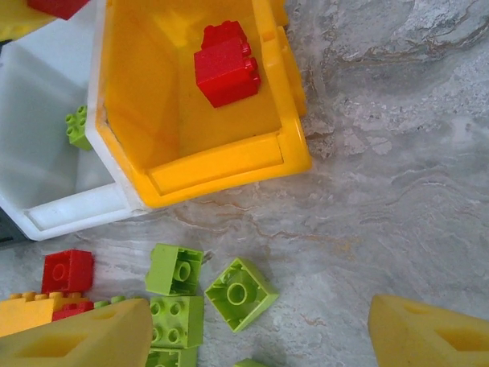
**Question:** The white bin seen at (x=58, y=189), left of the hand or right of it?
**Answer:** Left, no doubt.

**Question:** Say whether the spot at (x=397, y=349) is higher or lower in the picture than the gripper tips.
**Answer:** In the picture, the spot at (x=397, y=349) appears lower than the gripper tips.

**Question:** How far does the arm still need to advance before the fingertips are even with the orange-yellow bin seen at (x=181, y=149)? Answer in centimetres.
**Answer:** The orange-yellow bin seen at (x=181, y=149): 18.3 cm.

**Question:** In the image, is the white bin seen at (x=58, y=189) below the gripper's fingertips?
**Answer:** No.

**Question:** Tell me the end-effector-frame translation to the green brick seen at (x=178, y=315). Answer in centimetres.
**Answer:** The hand-frame displacement from the fingertips to the green brick seen at (x=178, y=315) is 5.1 cm left, 8.4 cm down and 7.8 cm forward.

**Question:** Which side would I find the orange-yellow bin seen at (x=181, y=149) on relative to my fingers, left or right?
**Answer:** My answer: left.

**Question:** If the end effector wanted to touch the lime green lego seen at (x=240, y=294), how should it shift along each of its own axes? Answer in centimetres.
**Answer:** It's 1.1 cm left, 7.2 cm down and 8.5 cm forward.

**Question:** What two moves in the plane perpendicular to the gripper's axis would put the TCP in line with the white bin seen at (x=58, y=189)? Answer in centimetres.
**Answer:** In the tool frame, pointing the fingers straight at the white bin seen at (x=58, y=189) calls for a shift of 18.1 cm left and 4.6 cm down.

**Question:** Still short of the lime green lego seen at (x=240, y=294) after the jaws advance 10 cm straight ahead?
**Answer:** no

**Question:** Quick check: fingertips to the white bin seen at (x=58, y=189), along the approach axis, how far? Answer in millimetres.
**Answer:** 190 mm in the pointing direction.

